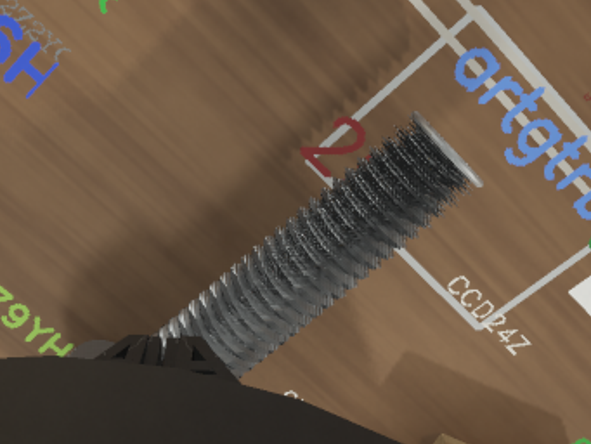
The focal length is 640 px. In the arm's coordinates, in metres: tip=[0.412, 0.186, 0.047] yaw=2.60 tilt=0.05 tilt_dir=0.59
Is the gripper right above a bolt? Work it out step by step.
Bolt: pixel (321, 250)
Spot straight below the gripper: (188, 231)
Gap right in the picture ≈ 0.028 m
Gap up in the picture ≈ 0.010 m (measured parallel to the ground, though from here the point appears below the landing spot)
Picture right, in the arm's axes = (cos(yaw), sin(yaw)) = (cos(2.60), sin(2.60)) = (-0.857, 0.516)
Picture up, in the arm's axes = (-sin(yaw), cos(yaw)) = (-0.516, -0.857)
Move = gap right × picture right + gap up × picture up = 0.028 × (-0.857, 0.516) + 0.010 × (-0.516, -0.857) = (-0.029, 0.006) m
Target = tip + move = (0.412, 0.186) + (-0.029, 0.006) = (0.383, 0.192) m
Distance to move = √((-0.029)² + 0.006²) = 0.030 m
Lined up (within 0.02 m)? 0.030 ≥ 0.02, so no
